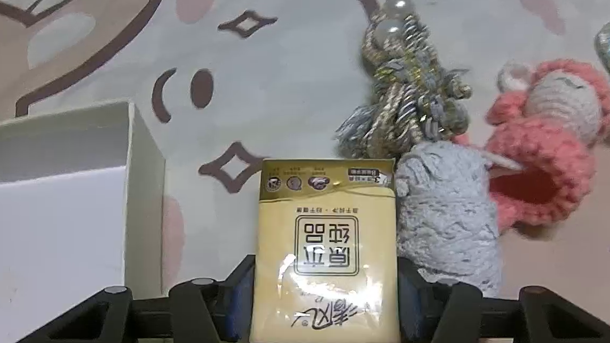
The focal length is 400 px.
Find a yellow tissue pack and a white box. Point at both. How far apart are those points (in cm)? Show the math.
Yellow tissue pack: pixel (325, 248), depth ≈ 13.9 cm
White box: pixel (67, 190), depth ≈ 18.7 cm
Offset across the image ≈ 14.4 cm
Depth offset = 18.7 - 13.9 = 4.8 cm
Total distance = √(offset across the image² + depth offset²) = √(14.4² + 4.8²) = 15.2 cm
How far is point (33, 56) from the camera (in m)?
0.23
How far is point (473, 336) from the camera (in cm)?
7.4
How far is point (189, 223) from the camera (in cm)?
18.2
